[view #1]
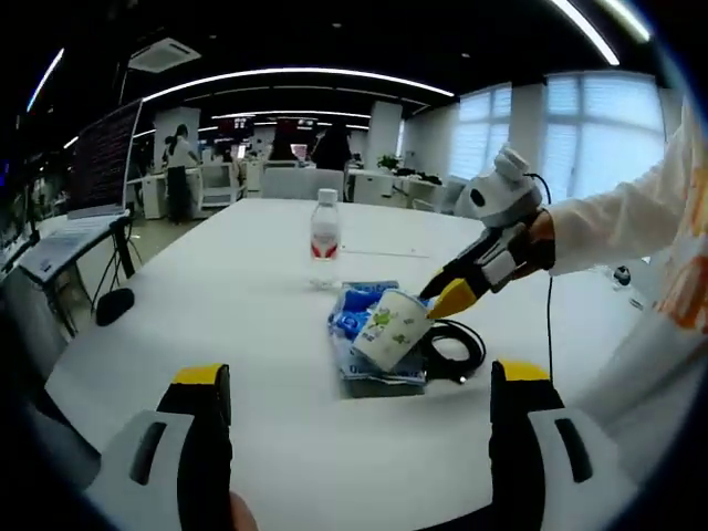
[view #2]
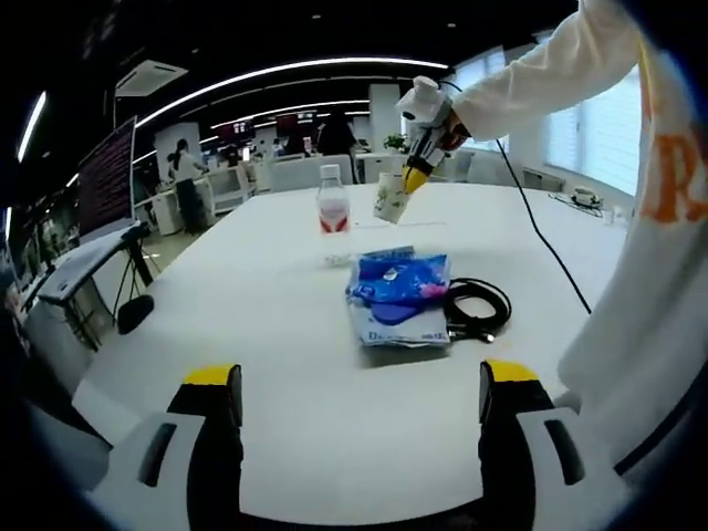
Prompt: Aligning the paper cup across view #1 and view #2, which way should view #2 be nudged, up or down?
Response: Down

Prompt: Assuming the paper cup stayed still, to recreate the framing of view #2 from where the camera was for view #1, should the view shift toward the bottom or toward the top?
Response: Toward the bottom

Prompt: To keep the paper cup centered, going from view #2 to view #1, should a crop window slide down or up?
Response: Down

